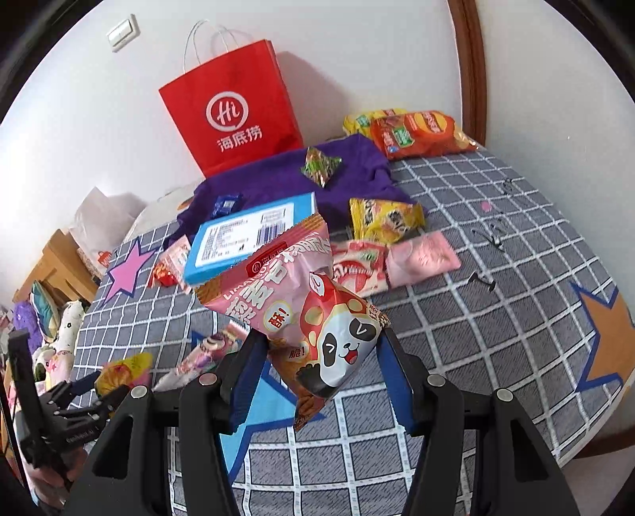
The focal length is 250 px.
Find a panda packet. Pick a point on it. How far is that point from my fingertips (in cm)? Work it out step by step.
Where the fingertips would meet: pixel (324, 337), depth ≈ 12.9 cm
Panda packet: pixel (320, 330), depth ≈ 9.9 cm
Ahead = object depth - fingertip depth = 9.9 - 12.9 = -3.0 cm
Right of the fingertips ≈ -0.2 cm
Down from the fingertips ≈ -1.2 cm
Straight-line distance = √(ahead² + right² + down²) = √((-3.0)² + (-0.2)² + (-1.2)²) = 3.2 cm
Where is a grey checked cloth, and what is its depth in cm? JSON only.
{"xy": [523, 335], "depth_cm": 15.8}
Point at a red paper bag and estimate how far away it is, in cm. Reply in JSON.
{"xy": [230, 108], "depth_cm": 36.0}
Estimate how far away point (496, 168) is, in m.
0.327
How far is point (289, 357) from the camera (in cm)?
10.2
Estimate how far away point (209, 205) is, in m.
0.416
